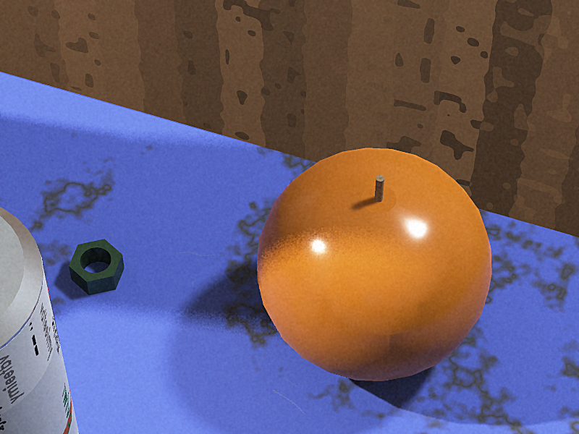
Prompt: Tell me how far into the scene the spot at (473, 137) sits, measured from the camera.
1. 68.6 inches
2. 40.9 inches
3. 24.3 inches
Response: 2

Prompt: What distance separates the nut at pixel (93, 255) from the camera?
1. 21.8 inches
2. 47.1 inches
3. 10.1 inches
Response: 1

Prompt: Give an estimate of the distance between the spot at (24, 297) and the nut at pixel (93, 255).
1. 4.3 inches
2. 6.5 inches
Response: 2

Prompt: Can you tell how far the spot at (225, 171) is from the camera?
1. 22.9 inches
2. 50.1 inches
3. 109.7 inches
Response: 1

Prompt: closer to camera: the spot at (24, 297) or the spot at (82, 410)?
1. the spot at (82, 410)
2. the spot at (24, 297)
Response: 2

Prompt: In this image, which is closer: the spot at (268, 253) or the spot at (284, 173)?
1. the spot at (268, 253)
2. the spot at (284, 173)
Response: 1

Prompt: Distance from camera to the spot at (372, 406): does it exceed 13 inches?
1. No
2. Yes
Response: 2

